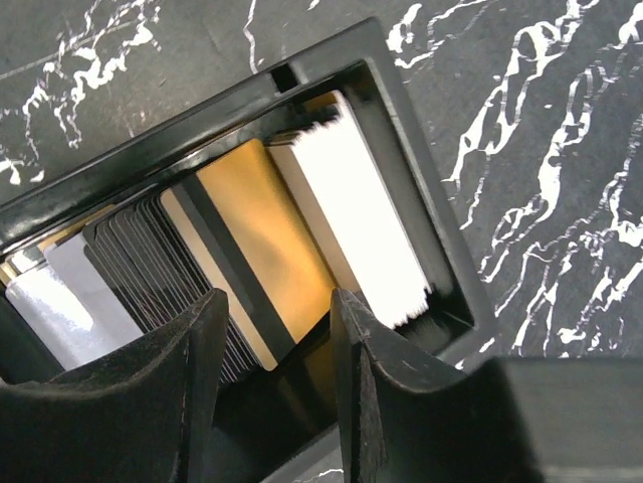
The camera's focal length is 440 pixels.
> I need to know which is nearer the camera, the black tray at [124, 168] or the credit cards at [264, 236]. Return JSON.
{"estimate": "black tray"}
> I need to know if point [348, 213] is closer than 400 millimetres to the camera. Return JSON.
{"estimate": true}
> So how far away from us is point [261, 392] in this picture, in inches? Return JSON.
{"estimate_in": 7.0}
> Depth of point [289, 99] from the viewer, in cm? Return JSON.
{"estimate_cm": 13.0}
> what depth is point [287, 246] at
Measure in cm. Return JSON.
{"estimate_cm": 18.6}
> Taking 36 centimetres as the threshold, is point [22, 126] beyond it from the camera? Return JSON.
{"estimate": false}
